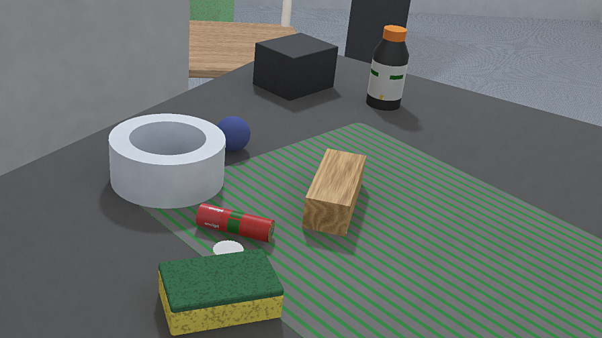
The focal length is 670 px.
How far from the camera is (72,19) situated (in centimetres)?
98.6

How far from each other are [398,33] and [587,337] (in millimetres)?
464

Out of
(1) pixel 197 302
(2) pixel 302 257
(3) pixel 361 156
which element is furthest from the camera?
(3) pixel 361 156

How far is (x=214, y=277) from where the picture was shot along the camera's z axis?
0.513 metres

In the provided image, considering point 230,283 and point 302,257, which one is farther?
point 302,257

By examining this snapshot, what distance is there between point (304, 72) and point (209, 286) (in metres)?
0.461

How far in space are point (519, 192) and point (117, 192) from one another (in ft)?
1.414

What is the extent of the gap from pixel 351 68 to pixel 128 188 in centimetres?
50.1

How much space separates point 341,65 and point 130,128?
45.9 cm

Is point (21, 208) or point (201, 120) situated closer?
point (21, 208)

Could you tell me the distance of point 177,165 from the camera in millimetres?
623

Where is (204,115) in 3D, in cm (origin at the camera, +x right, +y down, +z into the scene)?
(-12.1, -6.7, 83.8)

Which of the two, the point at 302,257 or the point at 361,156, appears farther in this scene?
the point at 361,156

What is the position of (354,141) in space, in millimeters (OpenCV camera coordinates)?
(65, -34, 815)

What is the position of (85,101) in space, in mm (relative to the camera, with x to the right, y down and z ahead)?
(-343, -107, 1064)

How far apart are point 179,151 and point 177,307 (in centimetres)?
27.0

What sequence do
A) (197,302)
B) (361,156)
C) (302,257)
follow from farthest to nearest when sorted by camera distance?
1. (361,156)
2. (302,257)
3. (197,302)

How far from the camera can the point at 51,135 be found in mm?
1023

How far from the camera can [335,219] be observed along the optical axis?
0.624 metres

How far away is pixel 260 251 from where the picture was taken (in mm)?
548

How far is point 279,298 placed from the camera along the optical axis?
511 mm

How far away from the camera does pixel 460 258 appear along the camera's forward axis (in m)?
0.617

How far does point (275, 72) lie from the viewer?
906 mm
